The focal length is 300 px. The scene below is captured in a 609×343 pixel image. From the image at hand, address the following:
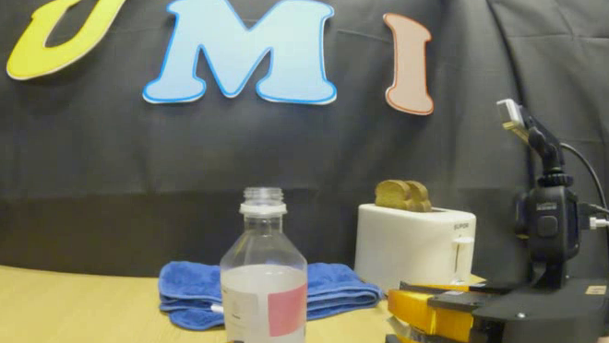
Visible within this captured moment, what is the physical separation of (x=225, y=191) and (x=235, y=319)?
382mm

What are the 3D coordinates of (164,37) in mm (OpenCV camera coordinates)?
(-293, -341, 525)

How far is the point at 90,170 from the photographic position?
0.478 meters

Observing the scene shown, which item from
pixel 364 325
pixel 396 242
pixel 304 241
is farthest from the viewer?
pixel 304 241

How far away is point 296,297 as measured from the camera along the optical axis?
0.185 m

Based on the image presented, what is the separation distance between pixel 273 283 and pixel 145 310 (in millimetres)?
322

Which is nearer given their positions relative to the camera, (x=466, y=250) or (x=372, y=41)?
(x=466, y=250)

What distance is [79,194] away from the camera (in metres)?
0.470

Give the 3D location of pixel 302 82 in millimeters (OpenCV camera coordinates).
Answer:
(-5, -215, 599)

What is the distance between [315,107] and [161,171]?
0.334 m

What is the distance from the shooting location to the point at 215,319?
326mm

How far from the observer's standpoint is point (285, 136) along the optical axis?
0.576 metres

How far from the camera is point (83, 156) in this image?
0.475m

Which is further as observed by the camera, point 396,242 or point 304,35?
point 304,35

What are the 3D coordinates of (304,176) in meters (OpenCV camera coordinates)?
(-0.001, 0.011, 0.583)

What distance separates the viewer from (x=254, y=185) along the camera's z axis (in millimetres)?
553

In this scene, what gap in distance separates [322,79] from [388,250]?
41.7 centimetres

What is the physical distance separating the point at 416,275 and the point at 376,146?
33.6 centimetres

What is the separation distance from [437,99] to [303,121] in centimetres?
38.1

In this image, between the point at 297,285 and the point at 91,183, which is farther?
the point at 91,183

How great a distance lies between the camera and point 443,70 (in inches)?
28.29

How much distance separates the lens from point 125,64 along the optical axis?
502 mm

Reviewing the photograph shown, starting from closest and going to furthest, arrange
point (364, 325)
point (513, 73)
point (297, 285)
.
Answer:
point (297, 285) < point (364, 325) < point (513, 73)
